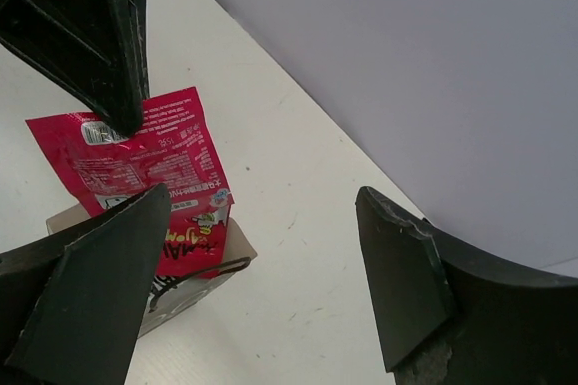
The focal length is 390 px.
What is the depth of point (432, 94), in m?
0.62
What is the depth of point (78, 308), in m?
0.08
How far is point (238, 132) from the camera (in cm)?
65.6
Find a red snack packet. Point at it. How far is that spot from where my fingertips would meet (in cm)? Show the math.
Where the fingertips would meet: pixel (262, 194), depth ≈ 14.9 cm
Red snack packet: pixel (104, 167), depth ≈ 21.4 cm
Forward = object depth - fingertip depth = 21.4 - 14.9 = 6.5 cm
Right of the fingertips ≈ -9.0 cm
Down from the fingertips ≈ -0.7 cm
Distance = sqrt(forward^2 + right^2 + down^2) = sqrt(6.5^2 + (-9.0)^2 + (-0.7)^2) = 11.1 cm
